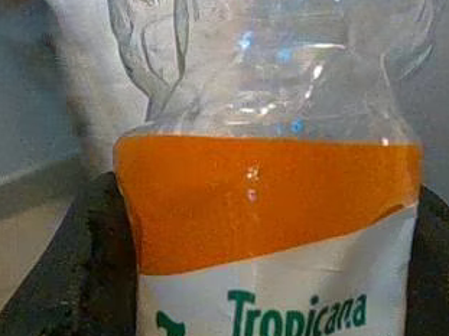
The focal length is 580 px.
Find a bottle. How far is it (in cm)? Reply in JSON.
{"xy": [273, 144], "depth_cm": 6.2}
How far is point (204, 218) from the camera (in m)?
0.064
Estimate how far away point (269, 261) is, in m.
0.062
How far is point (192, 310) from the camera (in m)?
0.064
